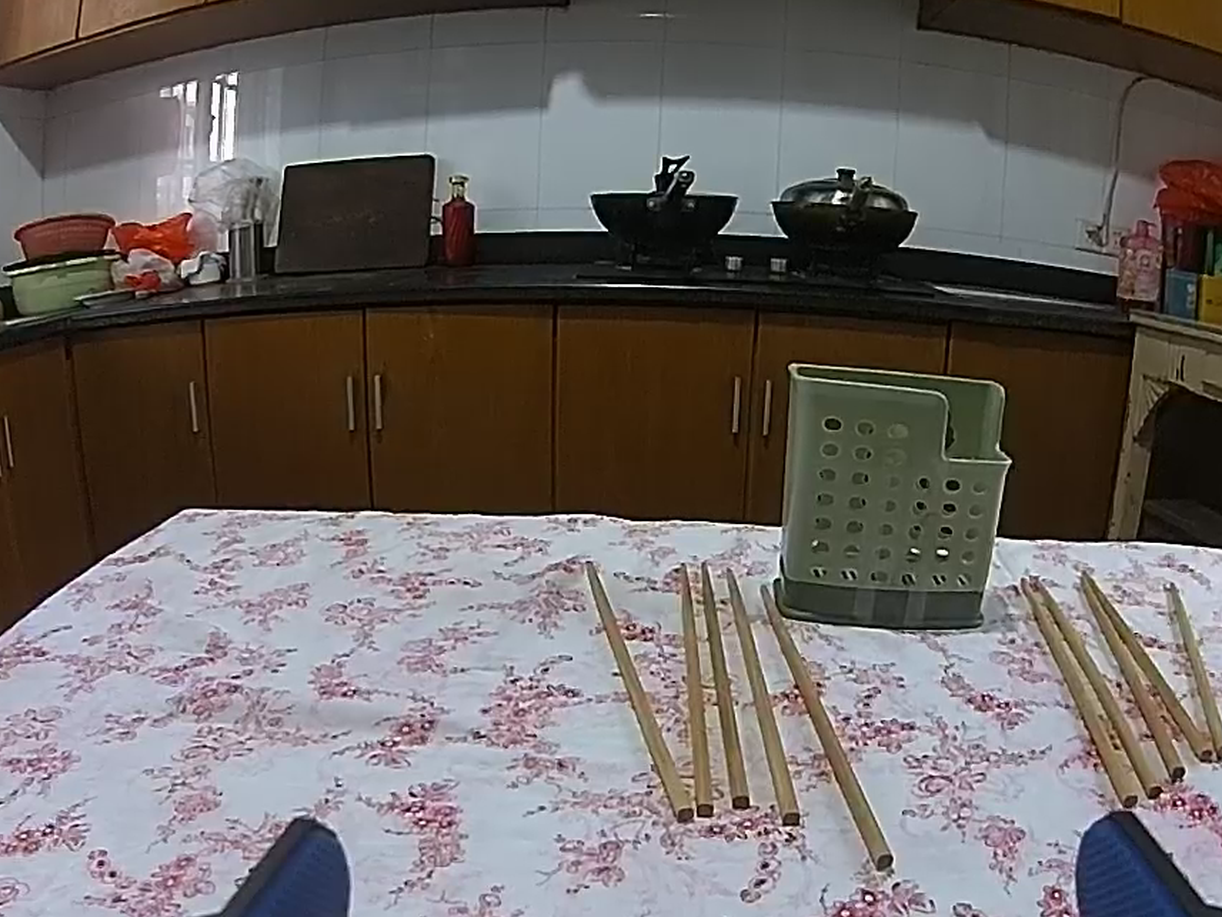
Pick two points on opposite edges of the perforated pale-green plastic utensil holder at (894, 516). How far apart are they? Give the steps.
Physical size ≈ 12.9 cm
Edge pixels: (784, 491), (999, 508)
Size in the image = √((999 − 784)² + (508 − 491)²) = 216 px
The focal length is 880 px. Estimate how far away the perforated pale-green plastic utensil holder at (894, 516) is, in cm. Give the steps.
Depth = focal length × physical size / size in the image = 880 × 12.9 / 216 = 52.6 cm
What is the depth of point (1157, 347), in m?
1.506
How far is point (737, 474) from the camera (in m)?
1.725
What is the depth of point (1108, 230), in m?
2.086
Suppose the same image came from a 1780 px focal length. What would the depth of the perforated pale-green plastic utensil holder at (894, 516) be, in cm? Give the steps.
Depth = focal length × physical size / size in the image = 1780 × 12.9 / 216 = 106.3 cm
